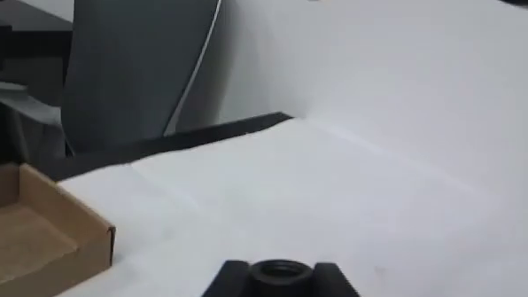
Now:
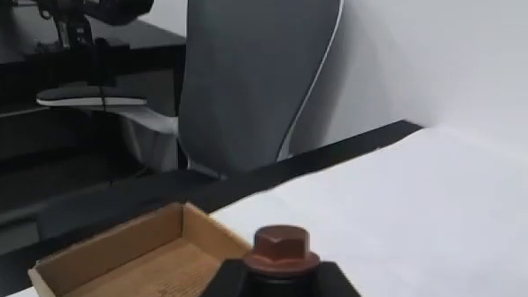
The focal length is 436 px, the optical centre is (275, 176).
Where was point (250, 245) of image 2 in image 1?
[83, 203]
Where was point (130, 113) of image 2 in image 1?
[9, 100]
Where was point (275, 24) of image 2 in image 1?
[160, 12]
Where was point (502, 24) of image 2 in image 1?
[358, 24]
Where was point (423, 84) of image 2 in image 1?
[297, 78]
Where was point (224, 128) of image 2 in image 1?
[108, 116]
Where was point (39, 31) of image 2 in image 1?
out of view
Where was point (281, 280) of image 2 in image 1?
moved
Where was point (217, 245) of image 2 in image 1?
[52, 206]
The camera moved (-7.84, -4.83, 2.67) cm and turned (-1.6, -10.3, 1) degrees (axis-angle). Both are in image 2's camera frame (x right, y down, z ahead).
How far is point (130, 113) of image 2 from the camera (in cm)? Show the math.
In image 1: (9, 100)
Lens distortion: small
With the camera's turn undone = (9, 100) rotated by (1.6, 10.3, -1) degrees = (105, 98)
Parallax in x = 105 - 130 = -25 px
Pixels from centre = 105 - 275 = -170 px
Depth = (focal length * move right - pixels from centre * move ahead) / parallax = (436 * (-7.84) - (-170) * 2.67) / (-25) = (-3418.24 - (-453.9)) / (-25) = -2964.34 / (-25) = 118.6 cm
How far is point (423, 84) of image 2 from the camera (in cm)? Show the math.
In image 1: (297, 78)
Lens distortion: small
With the camera's turn undone = (297, 78) rotated by (1.6, 10.3, -1) degrees = (376, 61)
Parallax in x = 376 - 423 = -47 px
Pixels from centre = 376 - 275 = 101 px
Depth = (focal length * move right - pixels from centre * move ahead) / parallax = (436 * (-7.84) - 101 * 2.67) / (-47) = (-3418.24 - 269.67) / (-47) = -3687.91 / (-47) = 78.5 cm
